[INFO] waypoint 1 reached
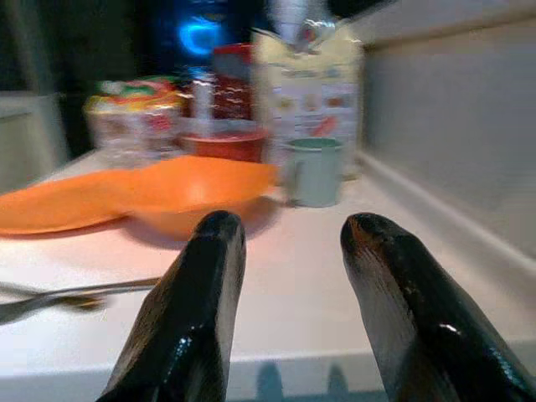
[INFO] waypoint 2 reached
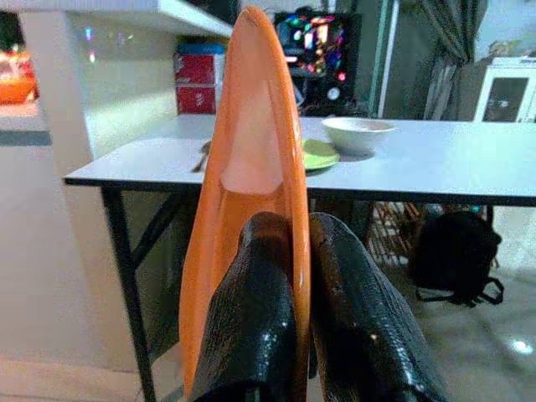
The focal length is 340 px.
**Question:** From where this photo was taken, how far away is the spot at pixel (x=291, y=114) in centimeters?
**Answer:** I'd estimate 8.1 cm.

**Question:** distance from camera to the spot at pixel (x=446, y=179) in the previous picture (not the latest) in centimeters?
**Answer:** It's 35.3 cm away.

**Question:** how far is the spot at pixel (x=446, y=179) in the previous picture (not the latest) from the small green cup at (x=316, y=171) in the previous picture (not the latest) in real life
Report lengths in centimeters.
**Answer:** Estimated: 14.8 cm.

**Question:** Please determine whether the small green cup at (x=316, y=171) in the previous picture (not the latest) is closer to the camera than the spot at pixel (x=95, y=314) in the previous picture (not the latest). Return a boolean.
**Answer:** false

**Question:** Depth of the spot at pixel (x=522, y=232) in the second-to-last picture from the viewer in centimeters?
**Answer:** I'd say 25.6 cm.

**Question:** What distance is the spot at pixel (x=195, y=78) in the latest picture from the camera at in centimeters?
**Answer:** Somewhere near 120.4 cm.

